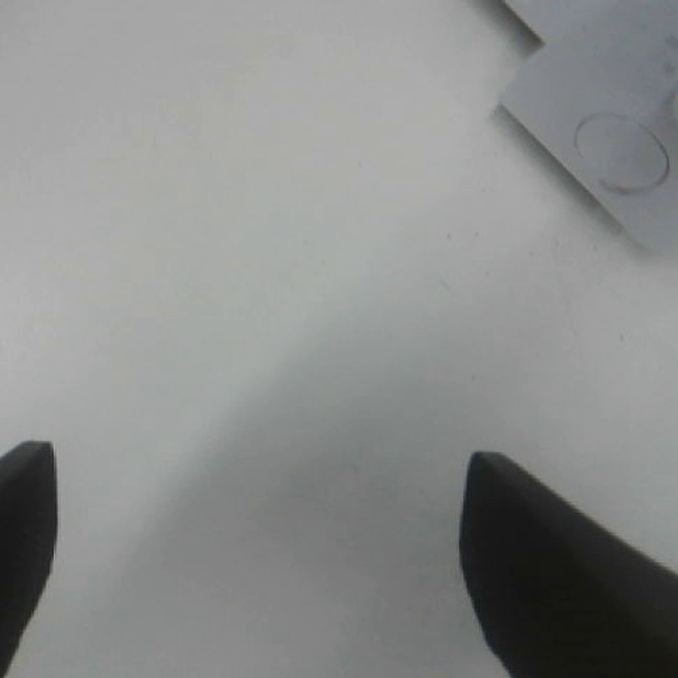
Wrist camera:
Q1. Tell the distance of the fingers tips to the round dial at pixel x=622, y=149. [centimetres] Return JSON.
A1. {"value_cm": 20.7}

